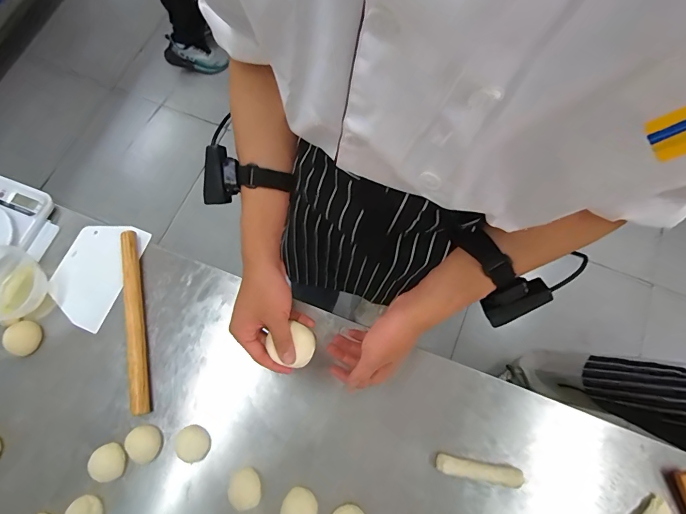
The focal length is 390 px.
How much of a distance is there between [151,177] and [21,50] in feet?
2.43

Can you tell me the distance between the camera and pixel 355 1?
0.742 feet

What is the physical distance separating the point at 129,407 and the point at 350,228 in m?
0.44

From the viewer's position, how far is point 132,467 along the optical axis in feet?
1.78

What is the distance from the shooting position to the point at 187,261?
0.66 metres

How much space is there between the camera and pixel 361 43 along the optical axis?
0.806 feet

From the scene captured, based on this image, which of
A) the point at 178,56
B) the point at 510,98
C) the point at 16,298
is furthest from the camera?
the point at 178,56

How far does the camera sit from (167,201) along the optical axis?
161.4cm

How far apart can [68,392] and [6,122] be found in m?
1.48

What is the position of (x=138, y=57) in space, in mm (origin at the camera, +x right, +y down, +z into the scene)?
(-909, -885, 1628)

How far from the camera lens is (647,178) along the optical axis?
0.768ft

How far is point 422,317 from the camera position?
43.8 centimetres

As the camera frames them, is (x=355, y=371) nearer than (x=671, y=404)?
Yes

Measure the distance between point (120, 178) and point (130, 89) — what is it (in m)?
0.41

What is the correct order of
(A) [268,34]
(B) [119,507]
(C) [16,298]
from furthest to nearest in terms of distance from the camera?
(C) [16,298]
(B) [119,507]
(A) [268,34]

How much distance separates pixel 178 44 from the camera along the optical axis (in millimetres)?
1551

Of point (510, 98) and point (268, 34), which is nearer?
point (510, 98)

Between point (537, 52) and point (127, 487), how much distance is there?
2.262 ft

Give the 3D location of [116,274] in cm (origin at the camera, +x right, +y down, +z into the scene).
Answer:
(-39.8, 3.0, 63.9)

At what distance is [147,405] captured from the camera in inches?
22.12

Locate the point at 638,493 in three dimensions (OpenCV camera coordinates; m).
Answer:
(0.412, 0.334, 0.587)

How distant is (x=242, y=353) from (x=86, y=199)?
119.7cm

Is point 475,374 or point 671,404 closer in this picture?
point 475,374
